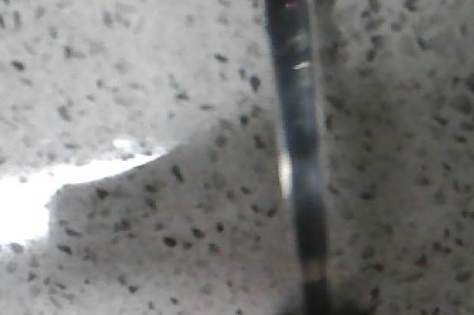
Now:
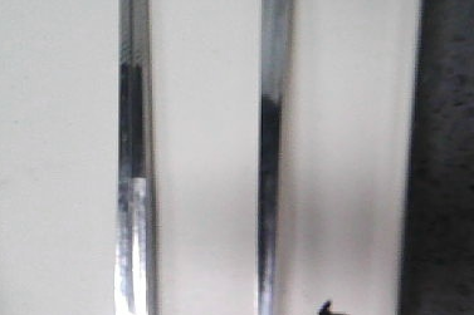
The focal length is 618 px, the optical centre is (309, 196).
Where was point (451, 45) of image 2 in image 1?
out of view
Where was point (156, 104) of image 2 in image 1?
out of view
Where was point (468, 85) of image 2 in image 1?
out of view
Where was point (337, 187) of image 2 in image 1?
out of view
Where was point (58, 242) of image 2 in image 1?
out of view
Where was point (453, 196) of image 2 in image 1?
out of view
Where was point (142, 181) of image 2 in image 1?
out of view
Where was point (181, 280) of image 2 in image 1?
out of view
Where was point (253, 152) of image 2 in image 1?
out of view
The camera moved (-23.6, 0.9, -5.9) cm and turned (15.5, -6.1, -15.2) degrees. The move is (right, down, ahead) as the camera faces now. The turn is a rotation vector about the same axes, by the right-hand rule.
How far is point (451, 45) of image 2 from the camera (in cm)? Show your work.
Match in image 1: out of view, so can't triangulate
Depth: about 18.8 cm
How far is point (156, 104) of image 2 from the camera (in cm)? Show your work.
Match in image 1: out of view, so can't triangulate
Depth: about 20.2 cm
